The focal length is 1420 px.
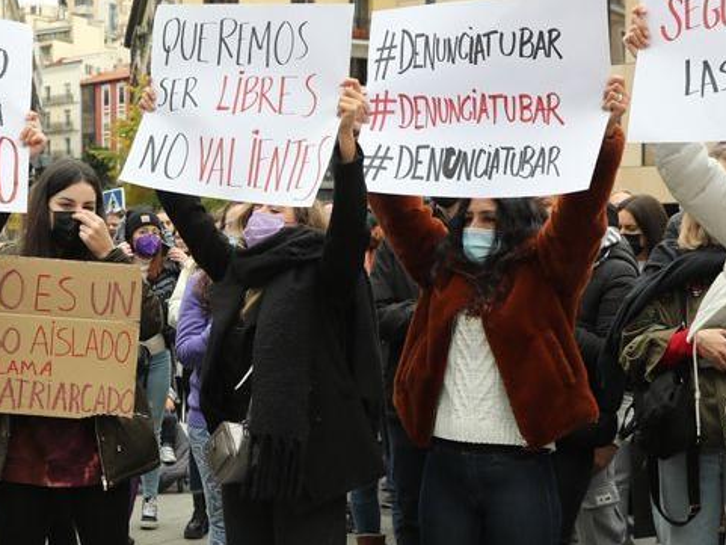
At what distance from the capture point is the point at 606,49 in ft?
15.8

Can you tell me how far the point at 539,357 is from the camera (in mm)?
4742

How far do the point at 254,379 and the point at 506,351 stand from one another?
836mm

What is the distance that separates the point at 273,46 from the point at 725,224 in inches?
64.6

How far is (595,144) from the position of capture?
470 centimetres

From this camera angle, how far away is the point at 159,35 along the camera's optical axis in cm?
515

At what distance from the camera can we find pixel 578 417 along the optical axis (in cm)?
478

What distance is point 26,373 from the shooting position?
506 centimetres

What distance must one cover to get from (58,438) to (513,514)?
1623 millimetres

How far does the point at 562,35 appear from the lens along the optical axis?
4.92m

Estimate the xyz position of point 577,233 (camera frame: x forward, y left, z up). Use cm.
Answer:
(473, -68, 12)

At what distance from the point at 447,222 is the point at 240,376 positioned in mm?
924

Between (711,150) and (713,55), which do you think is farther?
(711,150)

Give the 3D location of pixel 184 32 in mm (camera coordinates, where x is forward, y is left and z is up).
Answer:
(5160, 646, 871)

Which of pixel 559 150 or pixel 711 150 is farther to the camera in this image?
pixel 711 150

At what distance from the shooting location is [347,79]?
4.93m

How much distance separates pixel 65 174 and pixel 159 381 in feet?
14.9

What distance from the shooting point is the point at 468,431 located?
188 inches

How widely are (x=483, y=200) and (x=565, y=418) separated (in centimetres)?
78

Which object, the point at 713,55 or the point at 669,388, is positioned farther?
the point at 669,388

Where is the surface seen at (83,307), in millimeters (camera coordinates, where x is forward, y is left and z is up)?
(5207, 1035, -127)
